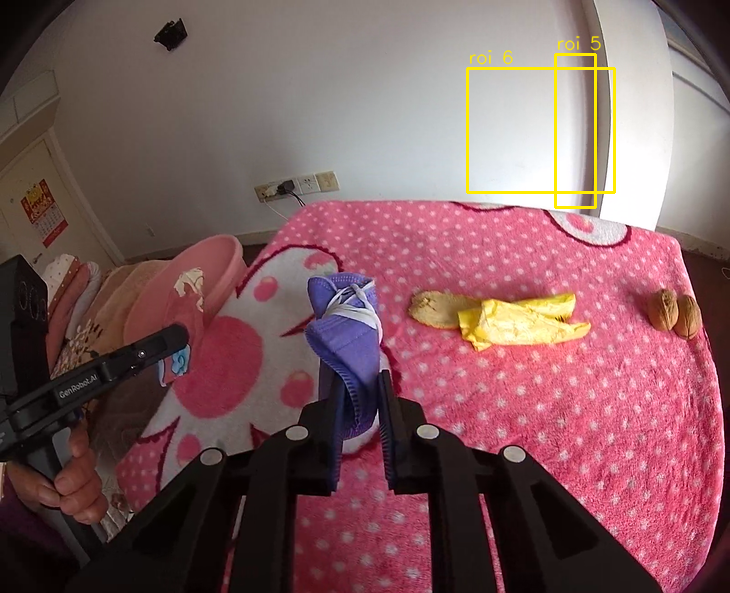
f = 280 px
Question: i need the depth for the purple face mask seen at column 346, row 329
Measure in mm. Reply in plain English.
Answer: The depth of the purple face mask seen at column 346, row 329 is 122 mm.

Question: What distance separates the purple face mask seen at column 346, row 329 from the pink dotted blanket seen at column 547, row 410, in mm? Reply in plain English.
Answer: The Euclidean distance from the purple face mask seen at column 346, row 329 to the pink dotted blanket seen at column 547, row 410 measures 140 mm.

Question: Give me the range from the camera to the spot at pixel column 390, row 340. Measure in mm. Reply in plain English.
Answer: In this image, the depth of the spot at pixel column 390, row 340 is roughly 215 mm.

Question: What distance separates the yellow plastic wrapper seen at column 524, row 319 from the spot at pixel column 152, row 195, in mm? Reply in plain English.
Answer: Straight-line distance, the yellow plastic wrapper seen at column 524, row 319 to the spot at pixel column 152, row 195: 2113 mm.

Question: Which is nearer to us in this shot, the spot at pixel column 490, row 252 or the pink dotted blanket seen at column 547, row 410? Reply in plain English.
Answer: Of the pink dotted blanket seen at column 547, row 410 and the spot at pixel column 490, row 252, the one nearer the lens is the pink dotted blanket seen at column 547, row 410.

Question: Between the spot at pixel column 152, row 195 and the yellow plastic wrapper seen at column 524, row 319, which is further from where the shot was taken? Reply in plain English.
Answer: Between the yellow plastic wrapper seen at column 524, row 319 and the spot at pixel column 152, row 195, the greater distance from the camera belongs to the spot at pixel column 152, row 195.

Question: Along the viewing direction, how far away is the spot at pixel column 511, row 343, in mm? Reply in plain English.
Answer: The z-distance from the camera to the spot at pixel column 511, row 343 is 168 mm.

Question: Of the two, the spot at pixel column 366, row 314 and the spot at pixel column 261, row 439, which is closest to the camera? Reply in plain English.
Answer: Of the two, the spot at pixel column 366, row 314 and the spot at pixel column 261, row 439, the one nearest the camera is the spot at pixel column 366, row 314.

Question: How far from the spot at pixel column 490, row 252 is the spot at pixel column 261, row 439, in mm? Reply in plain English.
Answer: Between the spot at pixel column 261, row 439 and the spot at pixel column 490, row 252, the distance is 257 mm.

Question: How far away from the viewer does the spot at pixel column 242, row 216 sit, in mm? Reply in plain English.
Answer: The estimated depth of the spot at pixel column 242, row 216 from the camera is 1341 mm.

